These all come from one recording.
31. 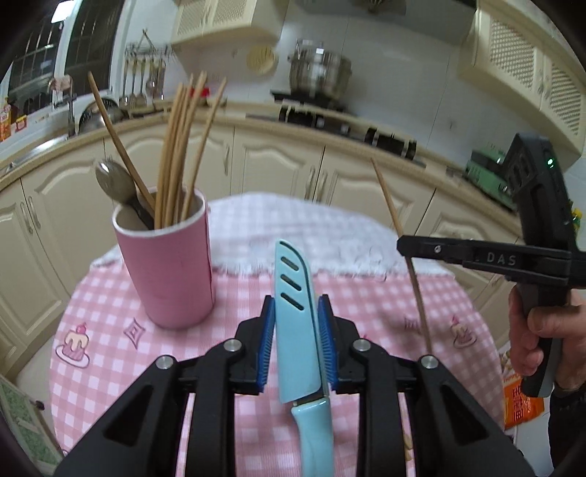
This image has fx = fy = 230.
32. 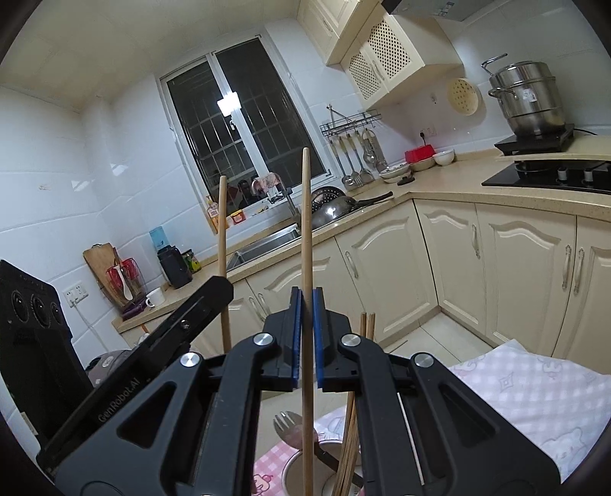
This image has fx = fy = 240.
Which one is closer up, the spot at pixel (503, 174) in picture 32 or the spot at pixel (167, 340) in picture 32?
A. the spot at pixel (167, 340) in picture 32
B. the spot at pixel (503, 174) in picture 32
A
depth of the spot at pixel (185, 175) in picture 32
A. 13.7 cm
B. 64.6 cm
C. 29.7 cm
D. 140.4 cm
D
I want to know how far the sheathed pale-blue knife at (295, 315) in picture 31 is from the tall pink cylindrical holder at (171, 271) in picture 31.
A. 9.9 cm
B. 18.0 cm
A
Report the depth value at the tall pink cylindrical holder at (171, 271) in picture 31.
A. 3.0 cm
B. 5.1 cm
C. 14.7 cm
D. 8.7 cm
C
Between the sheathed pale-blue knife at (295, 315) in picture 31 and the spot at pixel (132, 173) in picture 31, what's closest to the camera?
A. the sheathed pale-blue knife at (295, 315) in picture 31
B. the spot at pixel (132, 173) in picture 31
A
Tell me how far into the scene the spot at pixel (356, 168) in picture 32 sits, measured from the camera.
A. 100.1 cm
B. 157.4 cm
B
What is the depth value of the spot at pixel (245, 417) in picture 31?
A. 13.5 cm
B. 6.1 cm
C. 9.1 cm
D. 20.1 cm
A
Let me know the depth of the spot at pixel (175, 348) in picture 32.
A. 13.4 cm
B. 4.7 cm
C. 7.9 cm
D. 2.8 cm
C
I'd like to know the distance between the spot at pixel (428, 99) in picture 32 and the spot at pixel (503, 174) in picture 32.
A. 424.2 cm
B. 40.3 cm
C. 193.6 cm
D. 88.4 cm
D
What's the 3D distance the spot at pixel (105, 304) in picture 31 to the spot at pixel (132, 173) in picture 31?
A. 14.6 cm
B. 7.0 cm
A
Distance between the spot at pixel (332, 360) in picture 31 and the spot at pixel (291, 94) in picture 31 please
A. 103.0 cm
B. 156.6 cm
A
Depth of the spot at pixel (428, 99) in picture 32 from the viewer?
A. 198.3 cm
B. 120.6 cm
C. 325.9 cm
B
